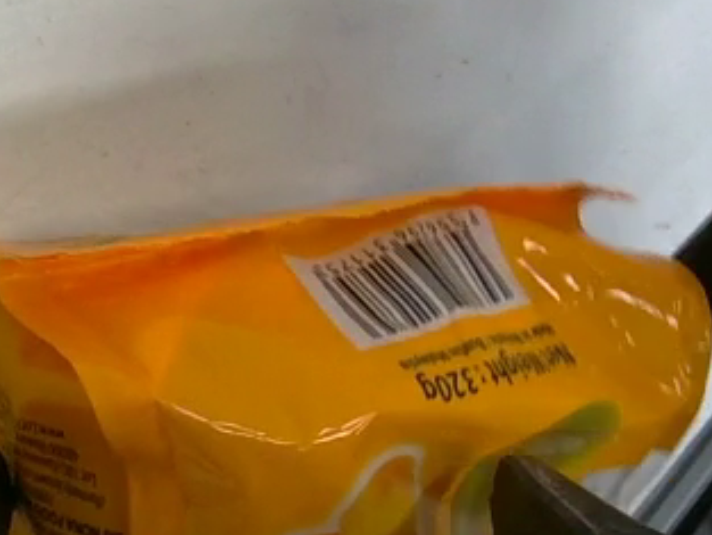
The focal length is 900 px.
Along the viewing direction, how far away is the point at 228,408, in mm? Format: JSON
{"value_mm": 125}
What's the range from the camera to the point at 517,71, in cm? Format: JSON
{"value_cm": 29.6}
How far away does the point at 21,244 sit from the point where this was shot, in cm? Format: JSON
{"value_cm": 16.7}
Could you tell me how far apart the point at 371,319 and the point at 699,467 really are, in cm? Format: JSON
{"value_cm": 41.6}
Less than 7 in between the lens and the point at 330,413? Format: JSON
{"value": true}
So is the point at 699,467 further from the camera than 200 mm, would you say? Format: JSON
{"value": true}
